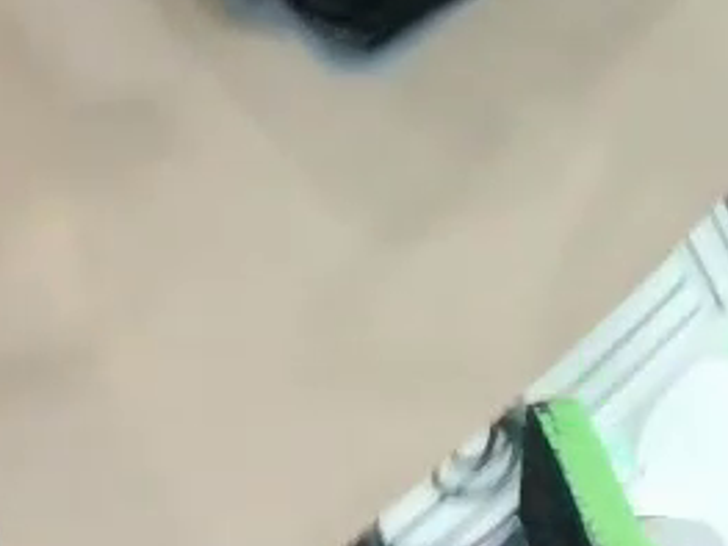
[request] Pick the farther one: the point at (x=17, y=292) or the point at (x=458, y=206).
[reply] point at (x=458, y=206)
[request] Calculate the distance from the point at (x=458, y=206) to the point at (x=17, y=292). In cm, please.
[reply] 22.1
[request] the depth at the point at (x=375, y=356), in cm?
[reply] 51.2
[request] Can you tell how far the point at (x=186, y=309) is from the camera, in cm?
[reply] 46.9
